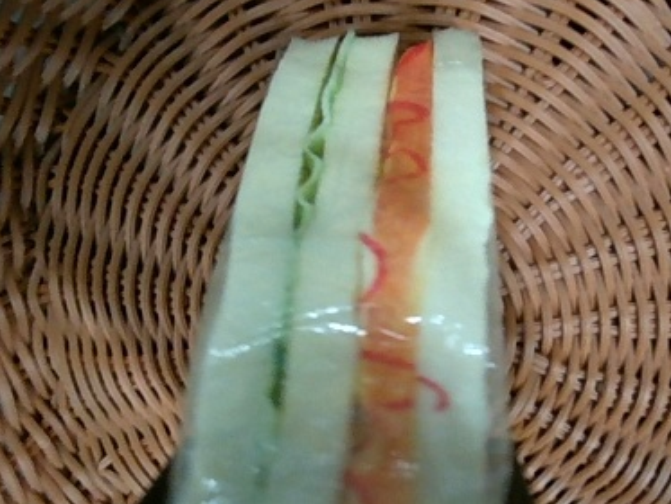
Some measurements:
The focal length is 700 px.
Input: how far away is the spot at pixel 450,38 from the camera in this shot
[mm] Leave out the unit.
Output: 167
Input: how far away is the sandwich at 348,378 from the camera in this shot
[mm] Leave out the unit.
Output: 118
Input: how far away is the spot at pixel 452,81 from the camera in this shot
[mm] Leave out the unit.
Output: 153
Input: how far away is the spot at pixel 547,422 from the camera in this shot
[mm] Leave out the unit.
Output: 193
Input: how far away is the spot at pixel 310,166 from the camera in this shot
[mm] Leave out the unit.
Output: 142
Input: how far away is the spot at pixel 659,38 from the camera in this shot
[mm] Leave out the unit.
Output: 167
